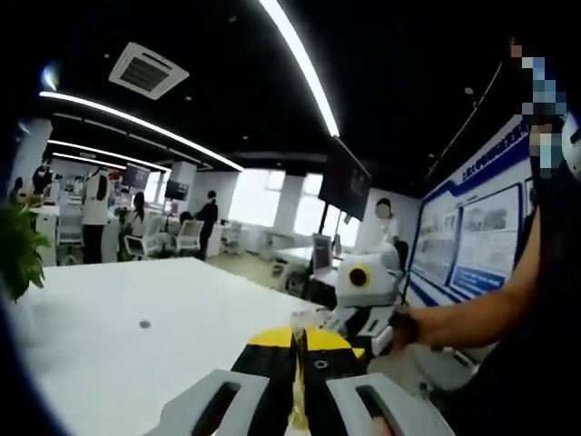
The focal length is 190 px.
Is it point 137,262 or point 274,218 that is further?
point 274,218

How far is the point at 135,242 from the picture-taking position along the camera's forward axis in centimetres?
182.6

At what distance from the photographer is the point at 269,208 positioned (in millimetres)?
5148

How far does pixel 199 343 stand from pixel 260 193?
516.2 centimetres

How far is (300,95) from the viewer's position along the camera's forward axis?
211.0 centimetres

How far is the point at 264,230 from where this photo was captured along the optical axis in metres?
5.047

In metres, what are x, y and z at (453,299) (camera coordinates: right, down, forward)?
(1.660, 0.692, 1.504)

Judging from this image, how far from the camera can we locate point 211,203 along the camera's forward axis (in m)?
3.351

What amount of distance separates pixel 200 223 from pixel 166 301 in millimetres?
2567

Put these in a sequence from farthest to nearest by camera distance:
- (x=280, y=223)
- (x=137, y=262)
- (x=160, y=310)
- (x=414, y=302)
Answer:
(x=280, y=223) > (x=414, y=302) > (x=137, y=262) > (x=160, y=310)

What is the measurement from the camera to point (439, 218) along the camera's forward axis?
2542mm

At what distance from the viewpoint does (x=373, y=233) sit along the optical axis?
13.860 feet

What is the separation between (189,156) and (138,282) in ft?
18.482

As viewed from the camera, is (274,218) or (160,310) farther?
(274,218)

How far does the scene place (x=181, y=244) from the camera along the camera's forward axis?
265.5 cm

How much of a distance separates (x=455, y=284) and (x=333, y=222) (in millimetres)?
3067

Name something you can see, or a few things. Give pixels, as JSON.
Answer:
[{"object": "white table", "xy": [118, 354]}]

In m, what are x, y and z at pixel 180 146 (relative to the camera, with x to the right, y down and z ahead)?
(-3.386, -2.501, 4.219)
